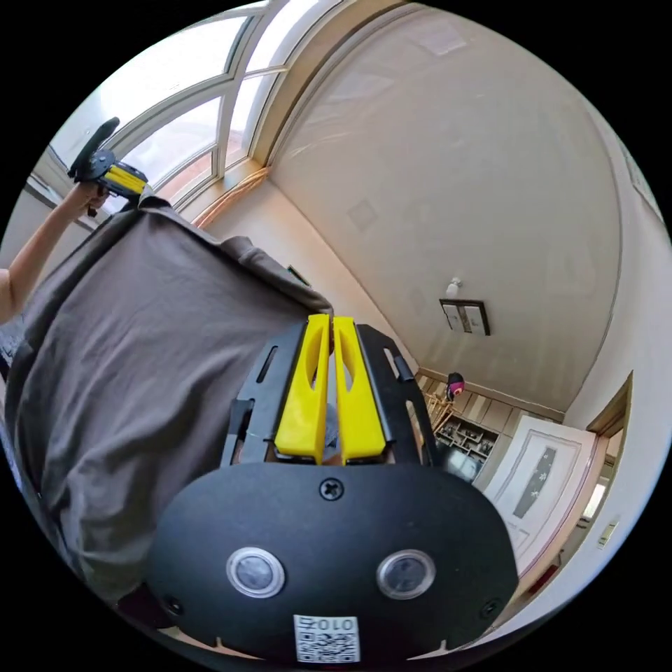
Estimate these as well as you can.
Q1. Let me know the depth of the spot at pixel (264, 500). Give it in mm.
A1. 41 mm

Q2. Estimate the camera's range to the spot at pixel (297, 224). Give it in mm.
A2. 2759 mm

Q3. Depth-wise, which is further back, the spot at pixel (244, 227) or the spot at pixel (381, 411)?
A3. The spot at pixel (244, 227)

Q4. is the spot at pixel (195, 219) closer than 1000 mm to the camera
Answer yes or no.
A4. No

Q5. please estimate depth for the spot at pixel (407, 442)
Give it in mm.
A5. 60 mm

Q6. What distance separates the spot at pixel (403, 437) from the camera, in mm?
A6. 62 mm

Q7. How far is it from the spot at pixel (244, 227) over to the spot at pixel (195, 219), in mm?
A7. 740 mm

